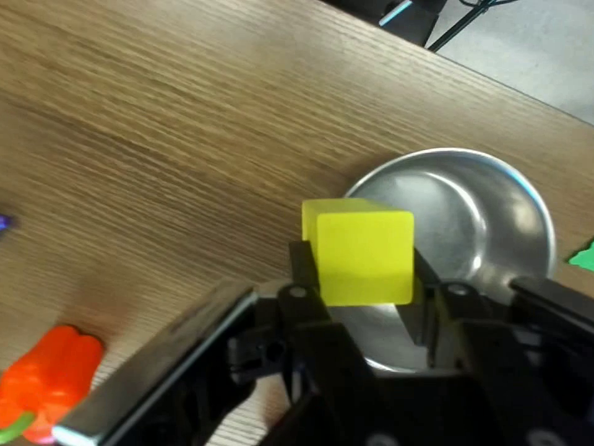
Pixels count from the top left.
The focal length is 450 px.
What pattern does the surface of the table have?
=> Brown wood grain
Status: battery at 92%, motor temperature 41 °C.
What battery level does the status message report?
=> The battery level is 92%.
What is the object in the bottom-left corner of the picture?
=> A red-orange toy bell pepper
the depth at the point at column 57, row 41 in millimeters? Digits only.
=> 235
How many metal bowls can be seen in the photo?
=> There is one metal bowl.
